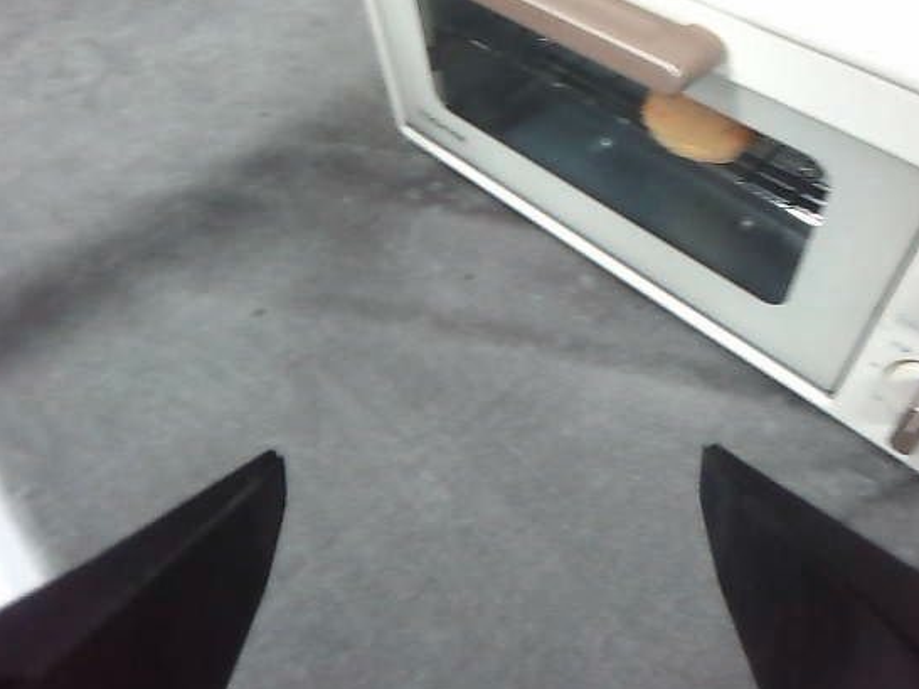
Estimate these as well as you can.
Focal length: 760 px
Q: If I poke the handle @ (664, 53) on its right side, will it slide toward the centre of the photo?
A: Yes
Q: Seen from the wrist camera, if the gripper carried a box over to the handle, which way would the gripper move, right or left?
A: Right
